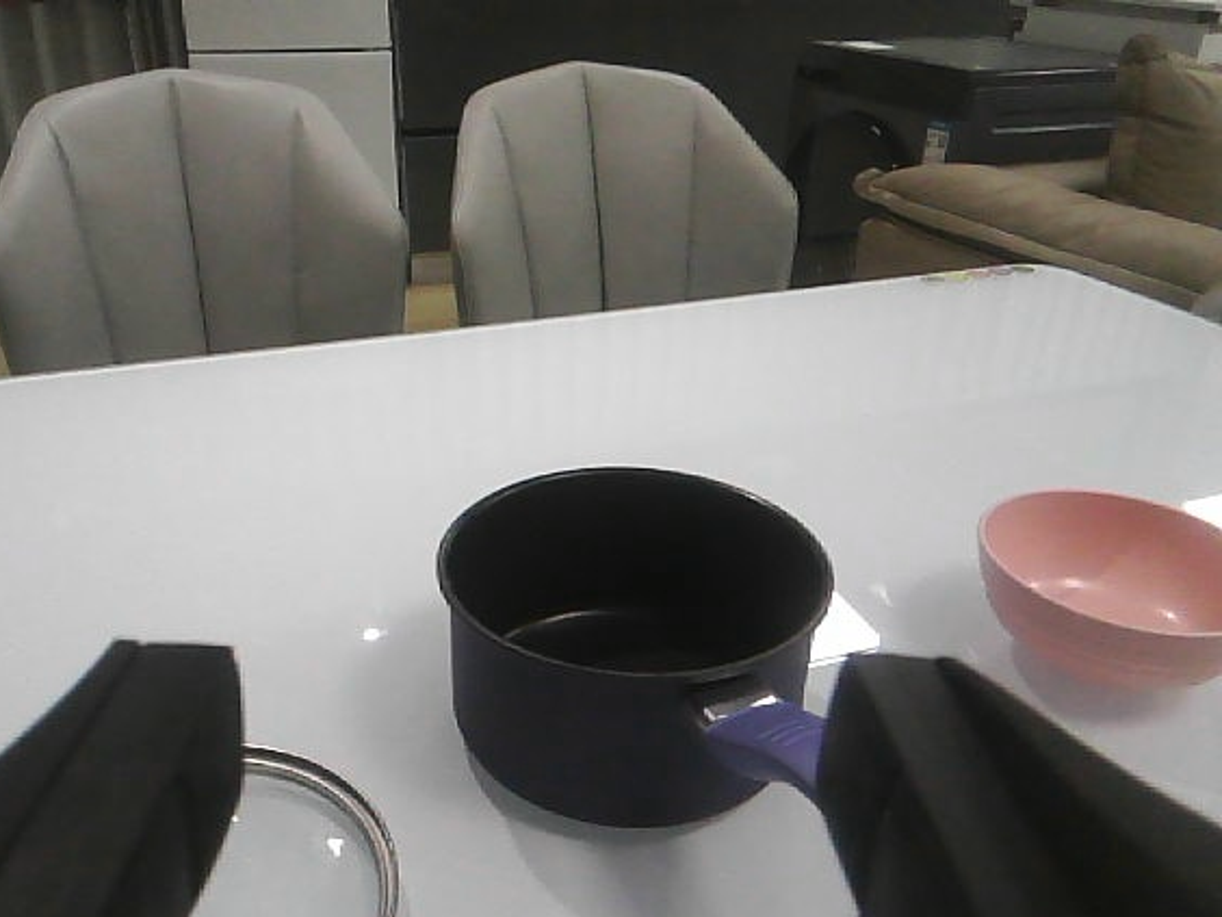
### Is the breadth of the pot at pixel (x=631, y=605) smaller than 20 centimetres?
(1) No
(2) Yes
(2) Yes

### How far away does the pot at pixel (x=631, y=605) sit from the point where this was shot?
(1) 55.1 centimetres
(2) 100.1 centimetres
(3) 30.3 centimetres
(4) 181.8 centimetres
(1) 55.1 centimetres

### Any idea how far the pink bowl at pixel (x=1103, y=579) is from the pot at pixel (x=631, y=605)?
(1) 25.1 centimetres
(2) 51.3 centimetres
(1) 25.1 centimetres

